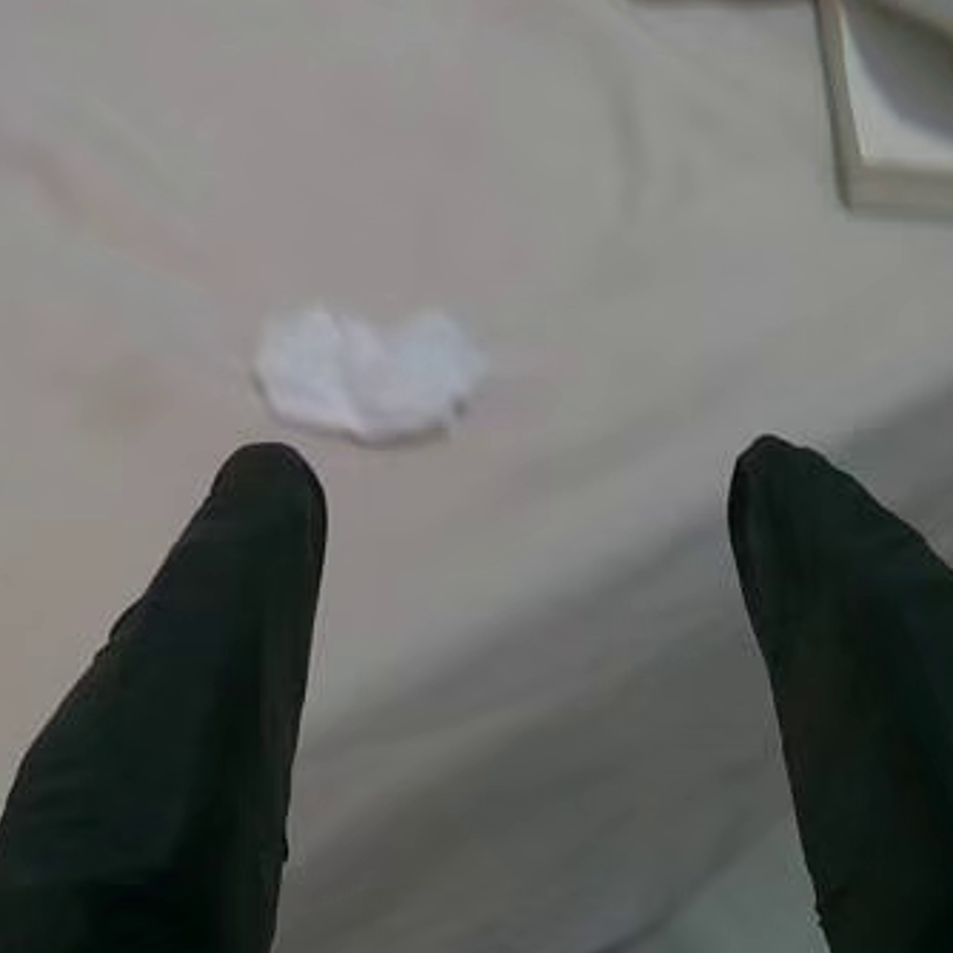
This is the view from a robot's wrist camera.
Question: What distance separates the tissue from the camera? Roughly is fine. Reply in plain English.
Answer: I'd estimate 371 millimetres.

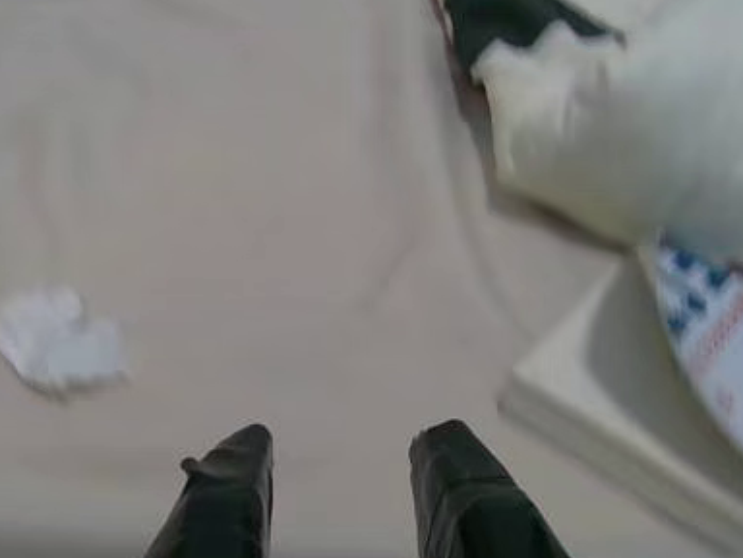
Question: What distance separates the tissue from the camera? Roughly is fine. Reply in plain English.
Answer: I'd estimate 349 millimetres.

